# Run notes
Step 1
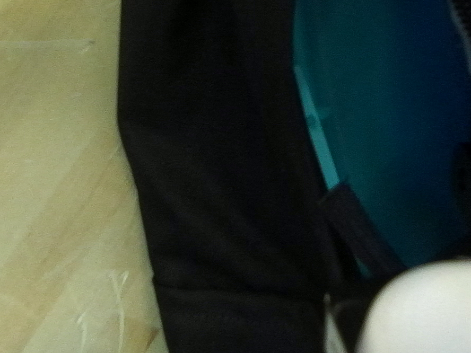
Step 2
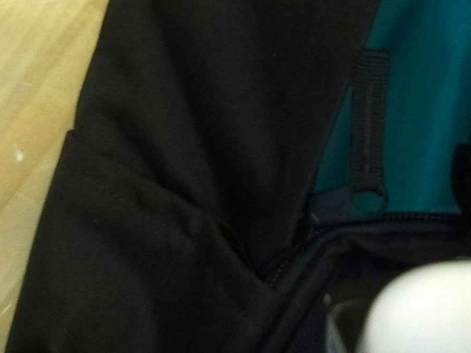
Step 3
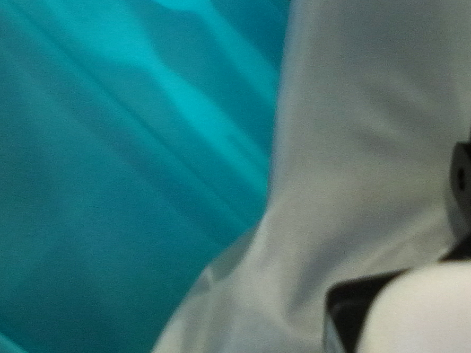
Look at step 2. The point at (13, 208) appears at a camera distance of 0.281 meters.
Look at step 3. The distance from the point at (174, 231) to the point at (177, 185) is 0.018 meters.
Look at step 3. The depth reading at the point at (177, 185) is 0.220 meters.
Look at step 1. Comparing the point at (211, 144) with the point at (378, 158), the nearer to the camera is the point at (378, 158).
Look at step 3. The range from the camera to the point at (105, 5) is 0.216 meters.
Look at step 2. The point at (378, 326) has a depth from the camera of 0.075 meters.
